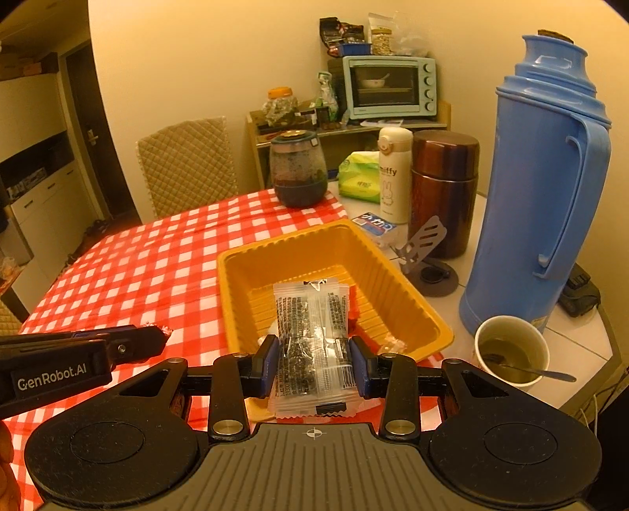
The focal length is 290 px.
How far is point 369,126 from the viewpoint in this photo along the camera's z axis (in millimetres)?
1097

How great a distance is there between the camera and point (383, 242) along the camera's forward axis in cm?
48.1

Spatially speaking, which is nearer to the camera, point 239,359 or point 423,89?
point 239,359

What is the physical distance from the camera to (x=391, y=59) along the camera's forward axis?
3.190 ft

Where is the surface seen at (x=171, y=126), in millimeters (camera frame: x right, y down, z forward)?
(-617, -622, 1042)

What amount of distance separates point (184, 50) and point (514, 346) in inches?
62.63

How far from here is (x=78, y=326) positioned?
0.404m

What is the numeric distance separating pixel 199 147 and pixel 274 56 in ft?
1.905

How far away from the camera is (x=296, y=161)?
575 millimetres

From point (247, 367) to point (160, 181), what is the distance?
51.28 inches

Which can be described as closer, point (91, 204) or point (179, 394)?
point (179, 394)

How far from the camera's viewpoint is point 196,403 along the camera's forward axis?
294mm

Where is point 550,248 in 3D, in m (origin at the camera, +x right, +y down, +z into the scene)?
(0.213, -0.021, 0.202)

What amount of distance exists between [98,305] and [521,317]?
67.3 cm

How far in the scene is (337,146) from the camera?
4.545 feet

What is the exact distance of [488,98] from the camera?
833mm

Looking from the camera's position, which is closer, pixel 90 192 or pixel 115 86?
pixel 115 86

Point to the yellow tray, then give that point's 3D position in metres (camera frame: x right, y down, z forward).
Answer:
[393, 283], at (0.093, 0.015, 0.338)
